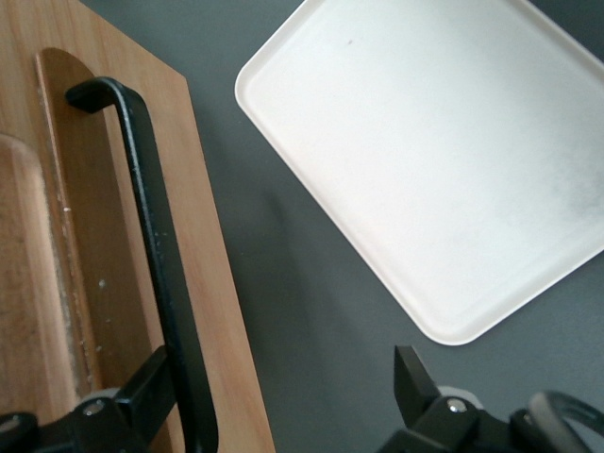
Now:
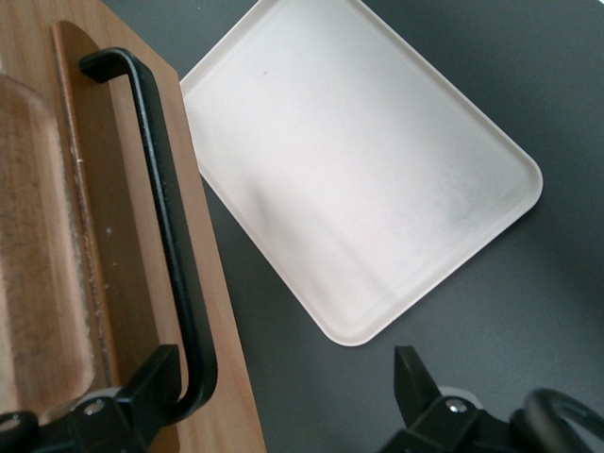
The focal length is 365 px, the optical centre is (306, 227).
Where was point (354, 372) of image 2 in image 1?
[454, 373]
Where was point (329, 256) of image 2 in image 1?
[426, 246]
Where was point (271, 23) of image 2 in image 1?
out of view
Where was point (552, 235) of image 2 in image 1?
out of view
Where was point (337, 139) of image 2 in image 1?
[435, 116]
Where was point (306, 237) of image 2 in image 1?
[399, 225]
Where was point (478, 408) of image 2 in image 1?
on the gripper
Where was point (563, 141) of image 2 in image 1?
out of view
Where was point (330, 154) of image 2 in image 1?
[428, 133]
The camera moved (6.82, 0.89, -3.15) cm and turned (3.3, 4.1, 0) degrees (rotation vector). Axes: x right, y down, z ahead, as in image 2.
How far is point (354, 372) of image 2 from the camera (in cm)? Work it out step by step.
Match in image 1: (454, 373)
Lens distortion: small
Corrected for the turn = (454, 373) rotated by (-3.3, -4.1, 0) degrees = (428, 394)
Parallax in x = 428 - 354 = 74 px
Pixels from centre = 428 - 306 = 122 px
Depth = (focal length * move right - pixels from centre * move ahead) / parallax = (365 * 6.82 - 122 * (-3.15)) / 74 = (2489.3 - (-384.3)) / 74 = 2873.6 / 74 = 38.8 cm
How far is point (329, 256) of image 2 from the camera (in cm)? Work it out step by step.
Match in image 1: (426, 246)
Lens distortion: small
Corrected for the turn = (426, 246) rotated by (-3.3, -4.1, 0) degrees = (398, 267)
Parallax in x = 398 - 329 = 69 px
Pixels from centre = 398 - 306 = 92 px
Depth = (focal length * move right - pixels from centre * move ahead) / parallax = (365 * 6.82 - 92 * (-3.15)) / 69 = (2489.3 - (-289.8)) / 69 = 2779.1 / 69 = 40.3 cm
